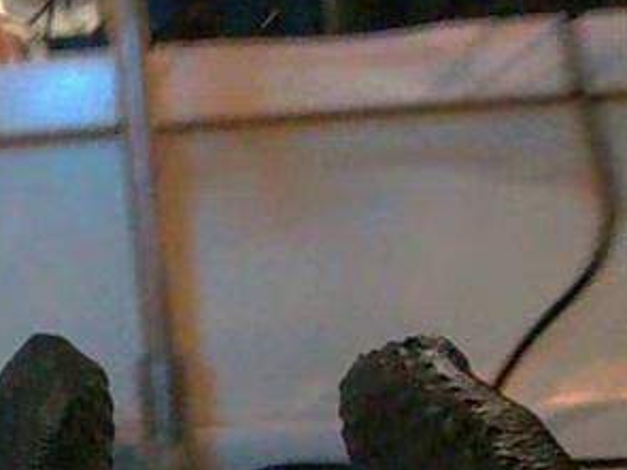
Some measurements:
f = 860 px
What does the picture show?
A blurry close view of a pale surface with a vertical pole, a dark cable and two dark, rough-textured gripper fingertips at the bottom.
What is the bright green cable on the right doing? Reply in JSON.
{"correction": "the cable is dark, not bright green", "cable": "hangs down and curves to the left"}
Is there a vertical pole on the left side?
Yes, there is.
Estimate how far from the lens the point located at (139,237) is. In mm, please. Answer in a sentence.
It's roughly 389 millimeters from the lens.
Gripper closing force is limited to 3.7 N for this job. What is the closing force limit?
3.7 N
